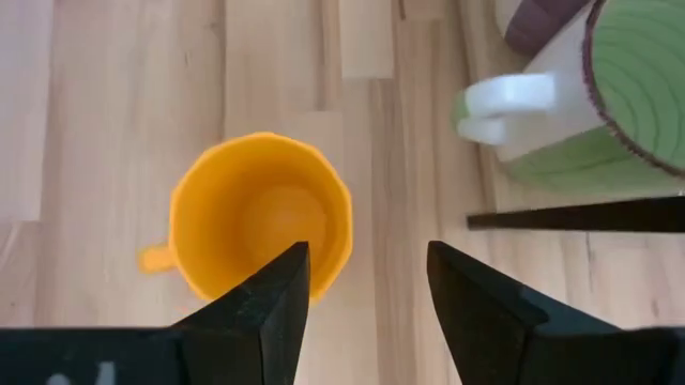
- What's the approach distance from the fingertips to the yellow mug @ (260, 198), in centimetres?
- About 14.4 cm.
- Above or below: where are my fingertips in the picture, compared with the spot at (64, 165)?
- Below.
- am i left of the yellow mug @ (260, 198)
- no
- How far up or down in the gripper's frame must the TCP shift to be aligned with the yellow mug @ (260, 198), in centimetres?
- Down by 3.8 cm.
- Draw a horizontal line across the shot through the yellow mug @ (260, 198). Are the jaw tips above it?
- No.
